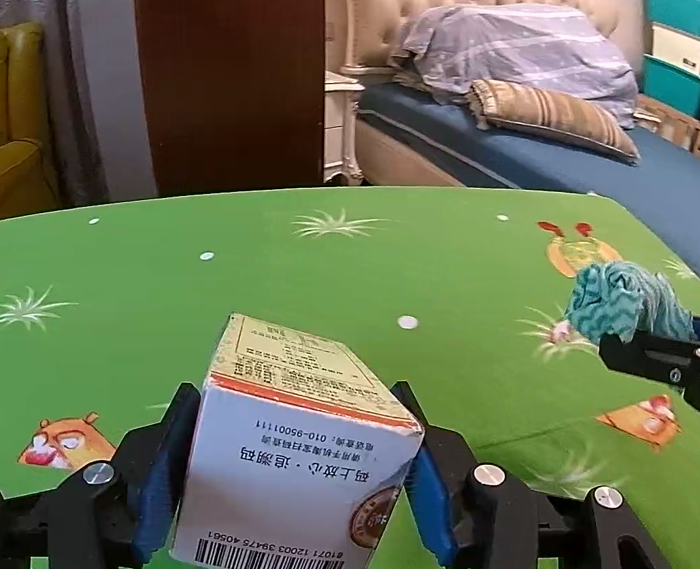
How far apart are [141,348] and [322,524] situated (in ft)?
0.623

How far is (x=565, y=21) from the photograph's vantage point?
1.450 metres

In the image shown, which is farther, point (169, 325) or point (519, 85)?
point (519, 85)

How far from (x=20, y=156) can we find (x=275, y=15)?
84.5 cm

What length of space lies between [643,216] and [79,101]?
1.769m

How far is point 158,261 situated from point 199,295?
62mm

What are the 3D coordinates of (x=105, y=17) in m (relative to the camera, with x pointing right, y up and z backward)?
(-0.741, 0.863, -0.965)

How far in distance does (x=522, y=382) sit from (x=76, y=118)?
1.625 metres

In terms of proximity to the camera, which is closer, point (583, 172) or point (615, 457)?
point (615, 457)

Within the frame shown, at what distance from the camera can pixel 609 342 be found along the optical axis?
0.148 m

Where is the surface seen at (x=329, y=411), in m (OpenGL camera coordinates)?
(-0.004, -0.026, -0.085)

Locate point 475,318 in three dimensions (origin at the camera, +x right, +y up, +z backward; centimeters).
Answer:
(8.3, -2.2, -27.1)

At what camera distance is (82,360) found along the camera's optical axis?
21.8 cm

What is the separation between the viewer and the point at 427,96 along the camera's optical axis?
1.484 metres

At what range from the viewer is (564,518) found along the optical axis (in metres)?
0.071

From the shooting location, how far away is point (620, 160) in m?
1.099

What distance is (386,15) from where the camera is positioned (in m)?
1.535

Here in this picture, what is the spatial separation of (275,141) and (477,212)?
358 mm

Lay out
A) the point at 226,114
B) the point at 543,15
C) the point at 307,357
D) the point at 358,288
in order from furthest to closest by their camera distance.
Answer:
the point at 543,15 → the point at 226,114 → the point at 358,288 → the point at 307,357

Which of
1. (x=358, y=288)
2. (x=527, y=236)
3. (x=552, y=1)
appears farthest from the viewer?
(x=552, y=1)

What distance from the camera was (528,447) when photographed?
0.192 metres

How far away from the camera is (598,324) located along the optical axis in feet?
0.499
